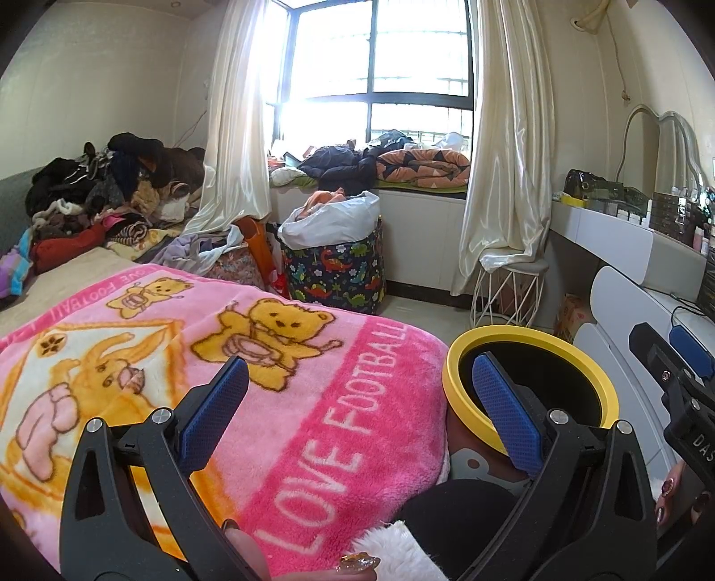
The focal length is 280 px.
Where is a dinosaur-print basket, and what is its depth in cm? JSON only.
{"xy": [341, 275], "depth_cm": 126.3}
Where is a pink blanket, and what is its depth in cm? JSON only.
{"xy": [334, 436], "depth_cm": 24.6}
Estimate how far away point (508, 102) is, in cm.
94.0
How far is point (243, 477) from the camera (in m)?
0.183
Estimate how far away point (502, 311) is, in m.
1.468
